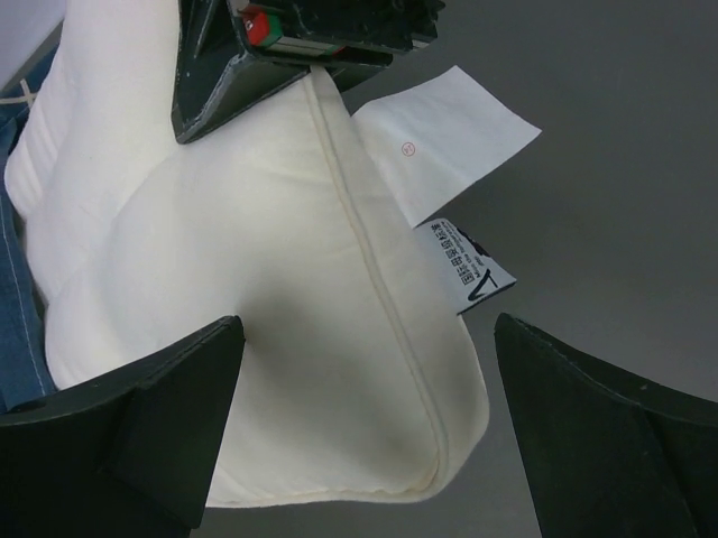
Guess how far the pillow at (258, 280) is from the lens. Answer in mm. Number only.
157
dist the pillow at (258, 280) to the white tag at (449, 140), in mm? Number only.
88
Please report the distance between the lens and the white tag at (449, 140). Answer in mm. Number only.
164
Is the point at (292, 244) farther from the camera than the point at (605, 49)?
No.
